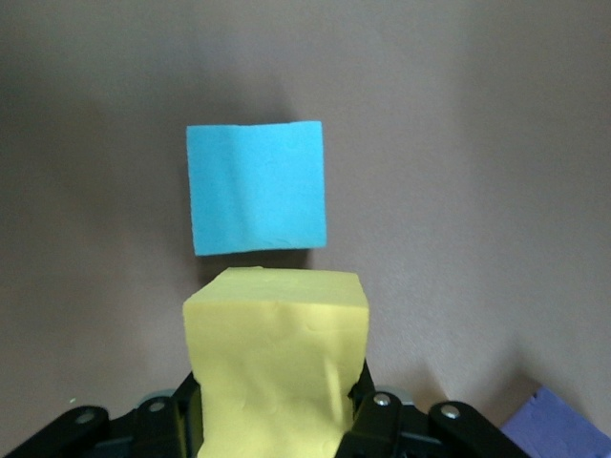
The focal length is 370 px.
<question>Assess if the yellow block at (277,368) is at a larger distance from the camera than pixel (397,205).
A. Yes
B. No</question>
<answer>B</answer>
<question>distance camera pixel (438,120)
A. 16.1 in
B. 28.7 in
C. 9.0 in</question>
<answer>C</answer>
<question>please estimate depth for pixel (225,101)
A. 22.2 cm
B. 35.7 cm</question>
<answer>A</answer>
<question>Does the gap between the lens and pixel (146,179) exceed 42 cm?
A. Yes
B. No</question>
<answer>B</answer>
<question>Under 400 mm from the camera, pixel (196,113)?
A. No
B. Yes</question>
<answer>B</answer>
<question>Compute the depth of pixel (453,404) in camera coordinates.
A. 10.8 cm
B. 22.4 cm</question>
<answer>A</answer>
